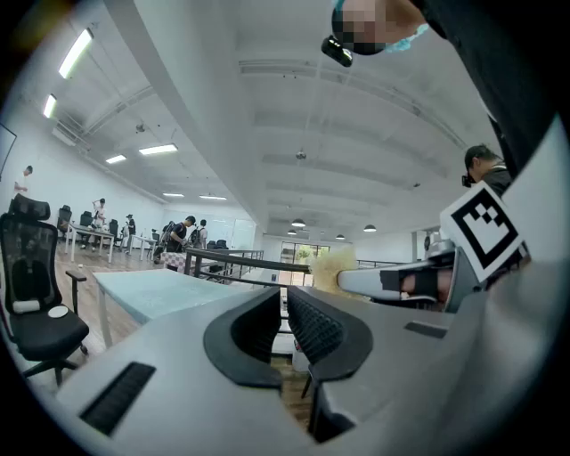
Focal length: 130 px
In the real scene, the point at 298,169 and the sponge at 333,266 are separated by 405.5cm, point to point.
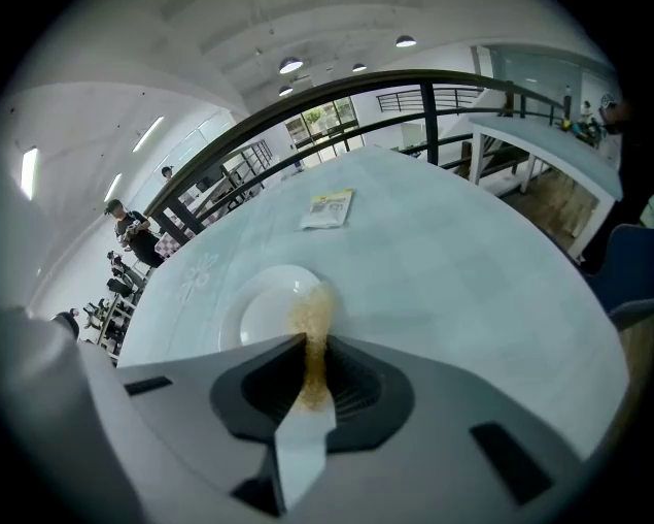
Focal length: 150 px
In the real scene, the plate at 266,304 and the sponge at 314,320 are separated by 11.1cm, point to point.
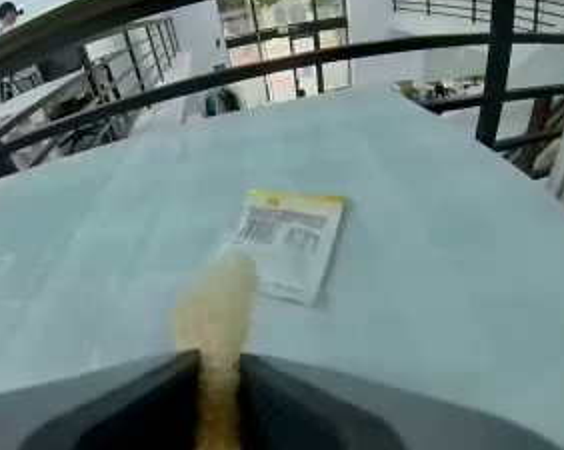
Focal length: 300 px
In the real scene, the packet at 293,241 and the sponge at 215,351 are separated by 13.7cm, point to point.
